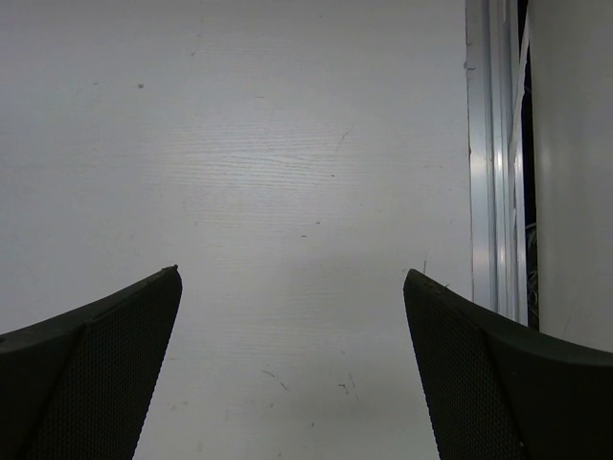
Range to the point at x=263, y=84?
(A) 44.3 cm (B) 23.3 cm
A
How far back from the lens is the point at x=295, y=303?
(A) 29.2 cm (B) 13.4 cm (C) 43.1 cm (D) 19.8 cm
C
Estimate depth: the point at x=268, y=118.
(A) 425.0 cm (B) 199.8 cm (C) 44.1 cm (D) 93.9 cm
C
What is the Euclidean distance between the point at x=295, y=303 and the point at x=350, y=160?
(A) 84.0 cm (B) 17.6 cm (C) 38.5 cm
B
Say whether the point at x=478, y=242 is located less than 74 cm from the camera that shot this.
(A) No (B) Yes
B
